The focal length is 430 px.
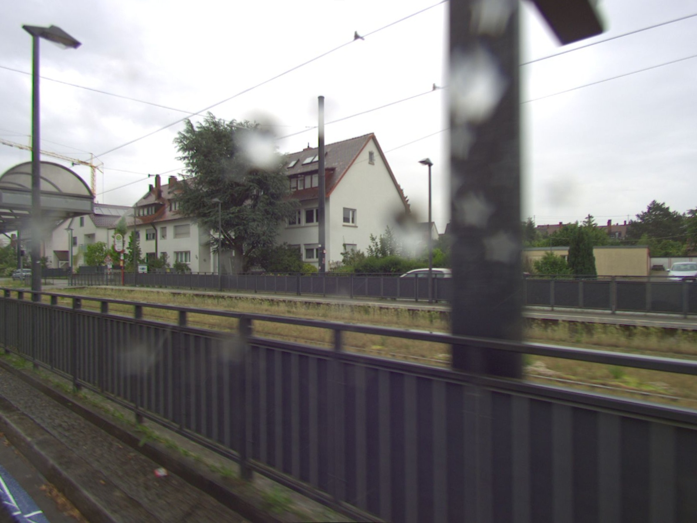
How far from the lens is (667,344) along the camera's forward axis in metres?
7.98

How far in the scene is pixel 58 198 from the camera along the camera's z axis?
7.74 metres

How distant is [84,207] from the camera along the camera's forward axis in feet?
26.5

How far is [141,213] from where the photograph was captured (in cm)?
5316

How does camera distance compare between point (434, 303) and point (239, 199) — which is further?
point (239, 199)

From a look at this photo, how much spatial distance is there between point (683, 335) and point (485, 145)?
345 inches

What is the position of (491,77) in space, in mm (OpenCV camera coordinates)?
(530, -661, 1617)

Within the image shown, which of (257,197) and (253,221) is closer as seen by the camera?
(253,221)

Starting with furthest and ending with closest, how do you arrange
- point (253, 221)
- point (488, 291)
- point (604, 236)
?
1. point (604, 236)
2. point (253, 221)
3. point (488, 291)

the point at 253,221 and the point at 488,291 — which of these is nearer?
the point at 488,291

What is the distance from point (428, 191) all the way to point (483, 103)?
41.3ft

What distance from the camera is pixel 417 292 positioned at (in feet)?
47.8

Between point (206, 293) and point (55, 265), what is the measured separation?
65422 millimetres

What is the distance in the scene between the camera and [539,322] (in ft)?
31.8

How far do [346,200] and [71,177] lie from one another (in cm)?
2595

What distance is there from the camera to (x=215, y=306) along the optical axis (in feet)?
56.6

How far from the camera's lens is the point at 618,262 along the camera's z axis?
40606 millimetres

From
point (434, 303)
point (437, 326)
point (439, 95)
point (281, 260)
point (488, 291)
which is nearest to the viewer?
point (439, 95)

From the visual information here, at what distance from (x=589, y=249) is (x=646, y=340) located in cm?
2416

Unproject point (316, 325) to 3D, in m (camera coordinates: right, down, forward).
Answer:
(-0.78, 1.52, 10.60)

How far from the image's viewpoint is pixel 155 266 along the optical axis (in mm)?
46676

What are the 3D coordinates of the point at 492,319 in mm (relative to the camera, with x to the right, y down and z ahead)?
(3419, 1351, 10418)

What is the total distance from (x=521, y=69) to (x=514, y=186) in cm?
39
